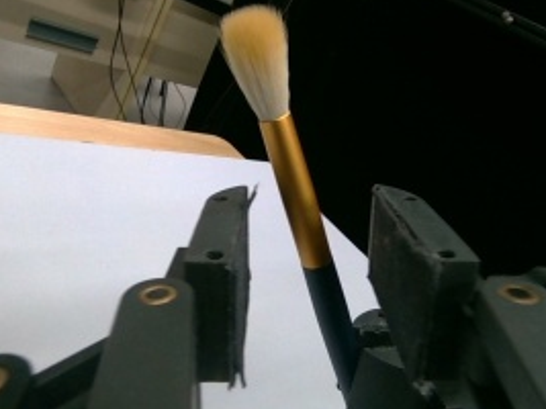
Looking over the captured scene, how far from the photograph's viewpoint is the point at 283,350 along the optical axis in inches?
12.95

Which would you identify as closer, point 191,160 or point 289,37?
point 191,160

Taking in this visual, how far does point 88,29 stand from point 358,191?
3.260 ft

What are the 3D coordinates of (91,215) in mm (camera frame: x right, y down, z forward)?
(-143, 9, 347)

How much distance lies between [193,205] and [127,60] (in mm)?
1294

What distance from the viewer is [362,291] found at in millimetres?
465

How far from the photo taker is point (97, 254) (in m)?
0.314

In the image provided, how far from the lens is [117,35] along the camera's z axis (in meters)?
1.462

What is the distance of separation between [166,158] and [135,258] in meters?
0.184

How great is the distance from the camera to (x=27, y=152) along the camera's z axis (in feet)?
1.222

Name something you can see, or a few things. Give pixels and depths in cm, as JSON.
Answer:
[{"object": "calligraphy brush", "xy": [295, 185], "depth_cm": 9.5}]

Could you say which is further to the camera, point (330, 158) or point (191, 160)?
point (330, 158)

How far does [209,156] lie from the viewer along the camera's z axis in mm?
556

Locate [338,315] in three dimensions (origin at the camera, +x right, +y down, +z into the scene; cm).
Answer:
(1.6, 2.7, 10.9)

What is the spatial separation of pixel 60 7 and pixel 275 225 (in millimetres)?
1205

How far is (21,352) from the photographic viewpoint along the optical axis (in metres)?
0.227

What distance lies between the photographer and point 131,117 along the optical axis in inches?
68.49

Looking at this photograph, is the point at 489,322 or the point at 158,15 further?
the point at 158,15
